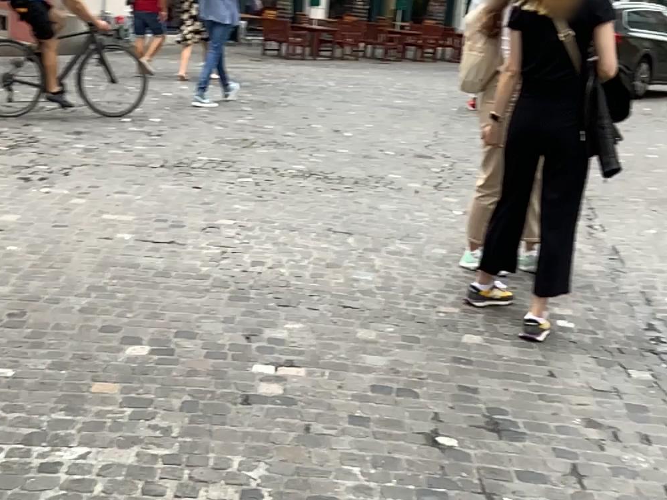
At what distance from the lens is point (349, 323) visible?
14.8 ft

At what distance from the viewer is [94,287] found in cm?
472

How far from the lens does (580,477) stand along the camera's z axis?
328cm

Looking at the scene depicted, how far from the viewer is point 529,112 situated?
4.46 metres

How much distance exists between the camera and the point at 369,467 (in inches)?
126

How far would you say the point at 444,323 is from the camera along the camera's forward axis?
181 inches

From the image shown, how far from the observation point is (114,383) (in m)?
3.68

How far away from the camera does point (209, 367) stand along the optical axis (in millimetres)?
3885

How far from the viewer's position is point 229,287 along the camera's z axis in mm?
4839
